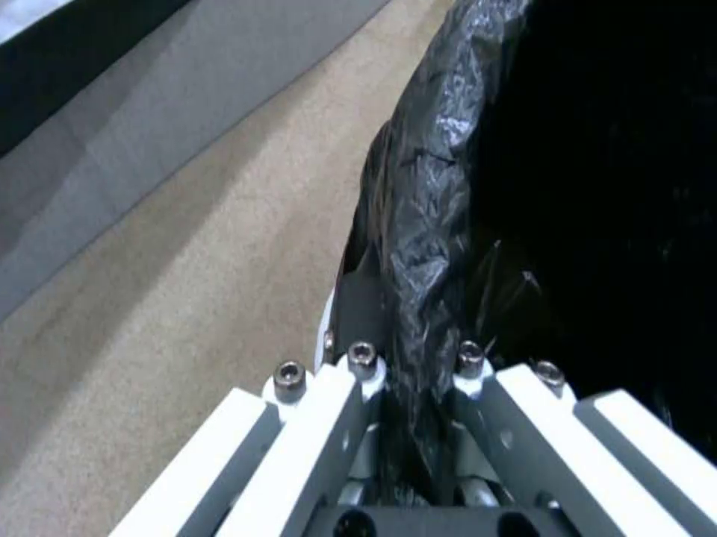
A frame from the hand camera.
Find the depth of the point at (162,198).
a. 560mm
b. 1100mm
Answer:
a. 560mm
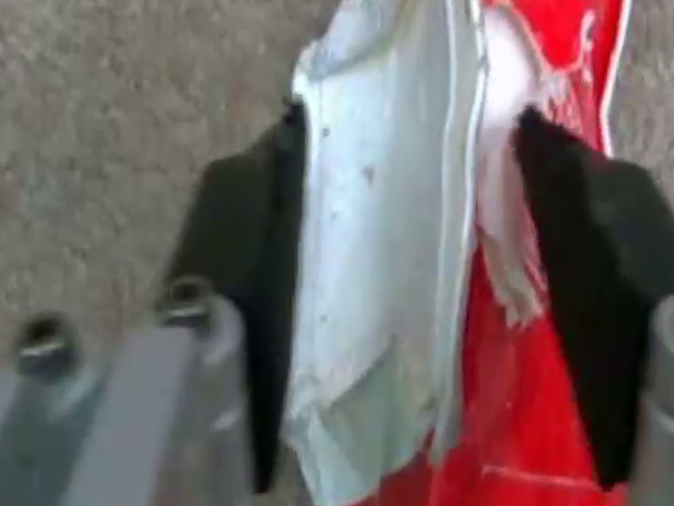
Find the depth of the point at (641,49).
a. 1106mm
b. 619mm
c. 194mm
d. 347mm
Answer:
c. 194mm
